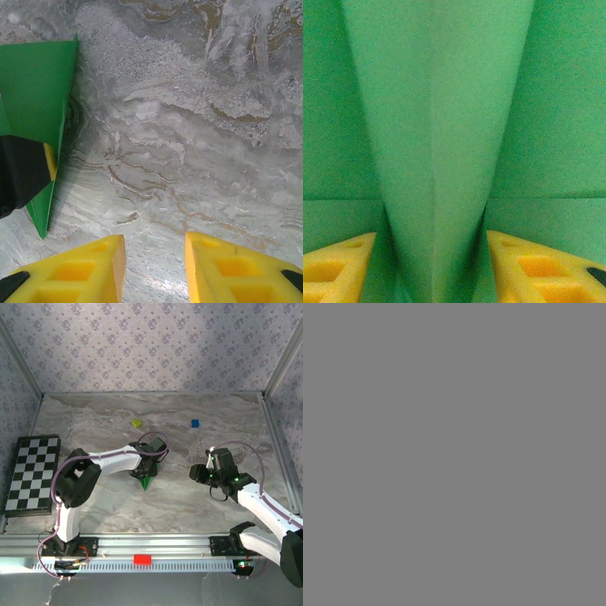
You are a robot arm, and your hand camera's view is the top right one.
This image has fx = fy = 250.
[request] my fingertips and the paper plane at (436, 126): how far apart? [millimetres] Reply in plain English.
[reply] Right now, the paper plane at (436, 126) is 55 mm from the gripper tips.
